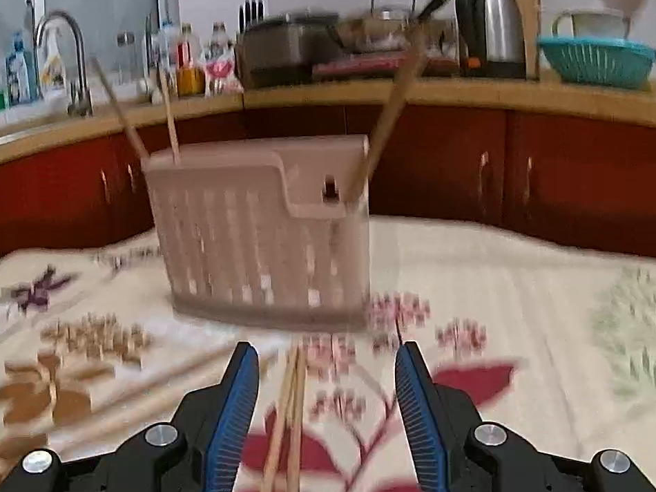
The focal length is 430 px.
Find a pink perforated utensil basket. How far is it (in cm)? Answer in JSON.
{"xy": [256, 247], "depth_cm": 32.4}
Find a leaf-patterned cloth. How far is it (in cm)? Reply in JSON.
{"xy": [586, 353], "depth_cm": 27.9}
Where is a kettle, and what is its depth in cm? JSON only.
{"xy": [490, 23], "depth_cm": 71.8}
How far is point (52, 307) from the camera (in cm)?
40.6
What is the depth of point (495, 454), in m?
0.070
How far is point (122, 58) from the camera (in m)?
1.415
